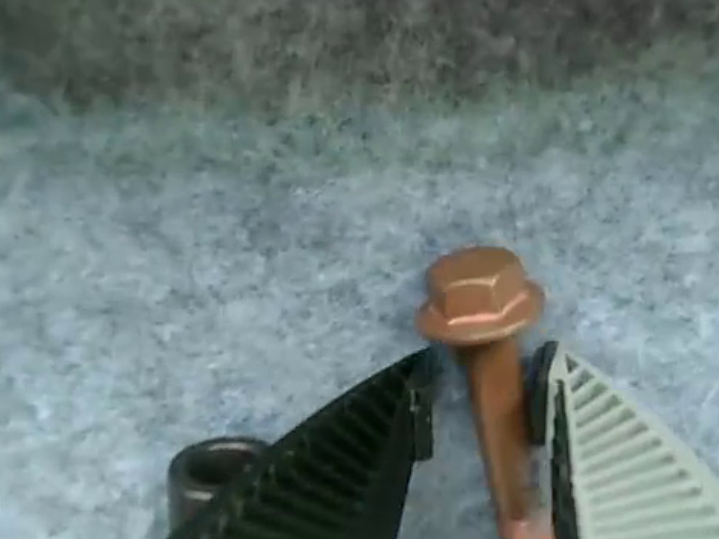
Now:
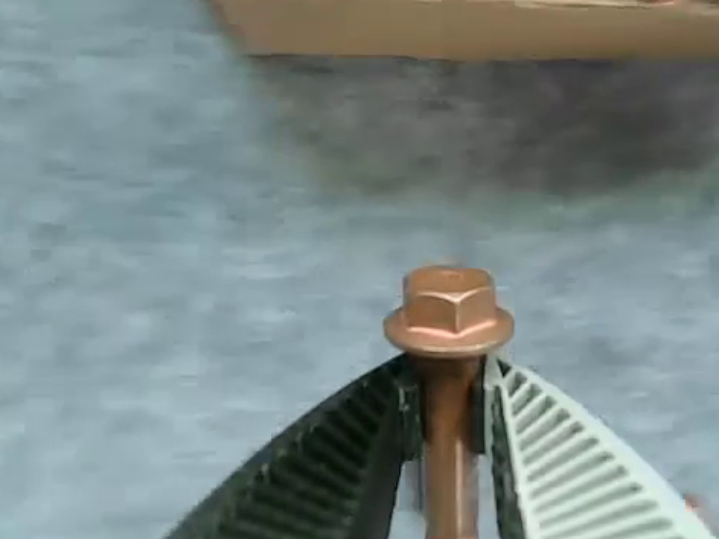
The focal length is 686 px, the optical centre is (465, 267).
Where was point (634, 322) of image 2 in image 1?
[591, 325]
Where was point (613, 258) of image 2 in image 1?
[554, 214]
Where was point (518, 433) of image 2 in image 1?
on the gripper
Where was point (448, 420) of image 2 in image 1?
moved
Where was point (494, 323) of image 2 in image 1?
moved
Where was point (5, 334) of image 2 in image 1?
out of view
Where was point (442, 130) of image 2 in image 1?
out of view
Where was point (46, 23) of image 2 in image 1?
out of view
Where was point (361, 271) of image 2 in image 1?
[76, 247]
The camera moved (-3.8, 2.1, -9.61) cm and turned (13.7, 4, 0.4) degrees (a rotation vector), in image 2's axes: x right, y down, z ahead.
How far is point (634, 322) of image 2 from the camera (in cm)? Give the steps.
In image 1: (591, 325)
Lens distortion: small
Corrected for the turn = (591, 325) rotated by (-13.7, -4, -0.4) degrees = (548, 495)
Disparity in y = 495 − 322 = 173 px
Pixels from centre = 495 − 267 = 228 px
Depth = (focal length × move down − pixels from centre × move ahead) / disparity = (686 × 2.1 − 228 × (-9.61)) / 173 = (1440.6 − (-2191.08)) / 173 = 3631.68 / 173 = 21.0 cm
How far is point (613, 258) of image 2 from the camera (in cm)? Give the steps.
In image 1: (554, 214)
Lens distortion: small
Corrected for the turn = (554, 214) rotated by (-13.7, -4, -0.4) degrees = (506, 379)
Disparity in y = 379 − 258 = 121 px
Pixels from centre = 379 − 267 = 112 px
Depth = (focal length × move down − pixels from centre × move ahead) / disparity = (686 × 2.1 − 112 × (-9.61)) / 121 = (1440.6 − (-1076.32)) / 121 = 2516.92 / 121 = 20.8 cm
